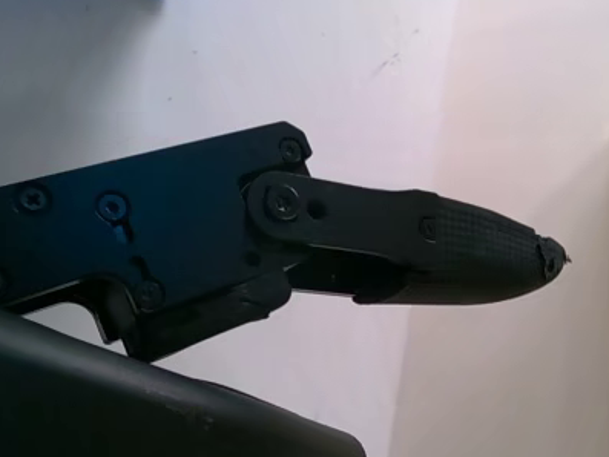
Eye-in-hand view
pixel (255, 203) depth (from camera): 3 inches
viewer distance to pixel (212, 236): 3 inches
range to pixel (169, 236): 3 inches
